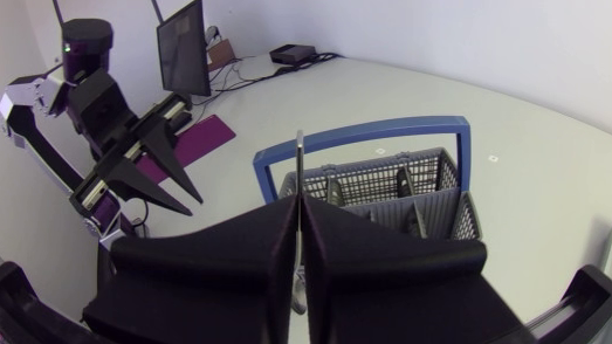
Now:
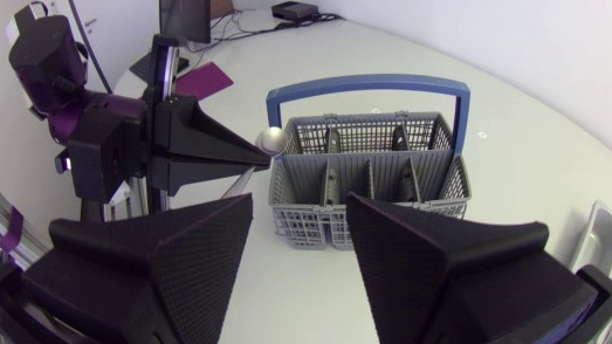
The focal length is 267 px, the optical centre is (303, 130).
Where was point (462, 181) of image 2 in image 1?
[472, 220]
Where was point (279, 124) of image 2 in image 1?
[270, 185]
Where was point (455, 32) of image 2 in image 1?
[453, 54]
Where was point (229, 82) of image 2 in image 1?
[232, 135]
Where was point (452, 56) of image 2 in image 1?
[453, 80]
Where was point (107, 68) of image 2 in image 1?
hidden
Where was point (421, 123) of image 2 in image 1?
[425, 161]
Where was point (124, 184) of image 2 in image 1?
hidden
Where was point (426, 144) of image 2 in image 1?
[433, 181]
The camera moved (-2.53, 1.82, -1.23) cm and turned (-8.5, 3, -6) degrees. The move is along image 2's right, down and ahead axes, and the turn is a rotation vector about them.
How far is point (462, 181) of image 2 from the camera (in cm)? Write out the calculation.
Same point in image 1: (472, 220)
Lens distortion: too large to triangulate
Depth by eye: about 25.3 cm
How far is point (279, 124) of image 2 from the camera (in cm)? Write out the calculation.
Same point in image 1: (270, 185)
Lens distortion: small
Without the rotation = (270, 185) rotated by (8.5, -3, 6) degrees = (253, 141)
Shift in x = 253 - 279 = -26 px
Pixels from centre = 253 - 303 = -50 px
Depth = (focal length * move right - pixels from centre * move ahead) / shift = (267 * (-2.53) - (-50) * (-1.23)) / (-26) = (-675.51 - 61.5) / (-26) = -737.01 / (-26) = 28.3 cm
